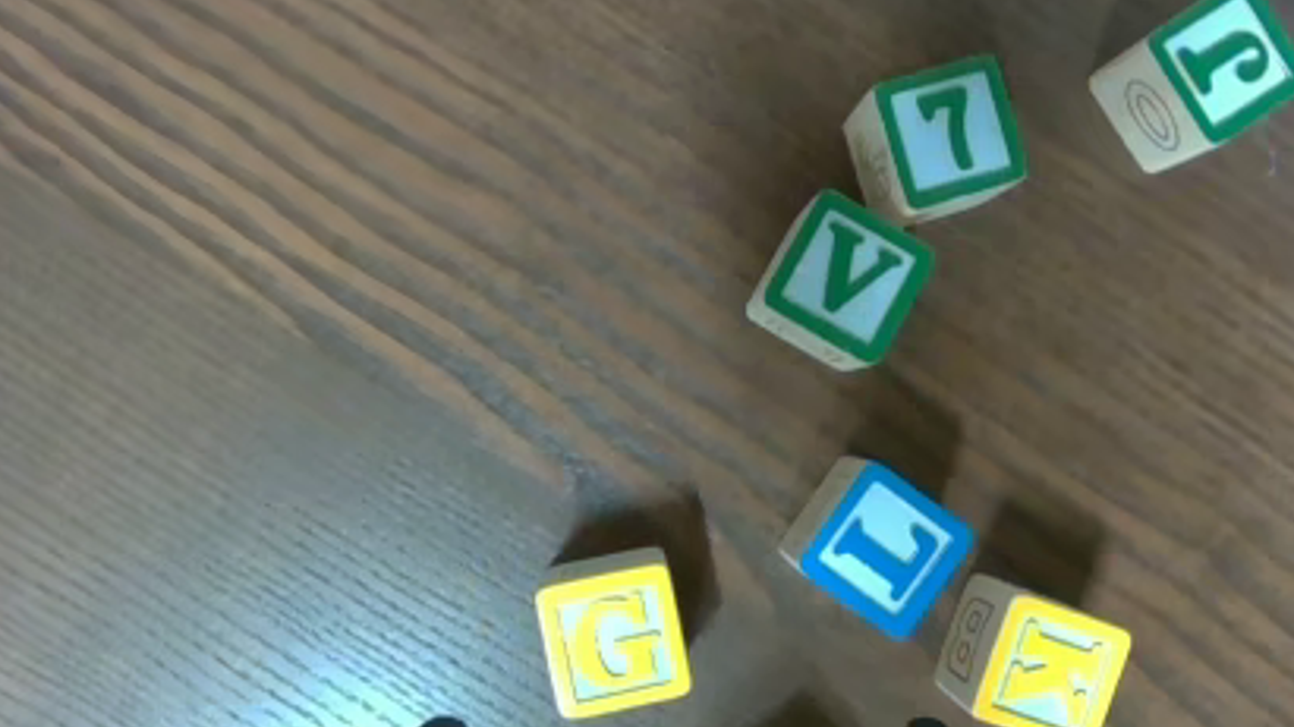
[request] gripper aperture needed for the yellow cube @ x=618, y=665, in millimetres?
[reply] 30 millimetres.
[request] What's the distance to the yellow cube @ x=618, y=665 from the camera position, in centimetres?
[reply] 22.6 centimetres.
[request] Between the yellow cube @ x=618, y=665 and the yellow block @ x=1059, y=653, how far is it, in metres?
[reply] 0.100 metres.
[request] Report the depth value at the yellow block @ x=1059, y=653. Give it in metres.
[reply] 0.231 metres.
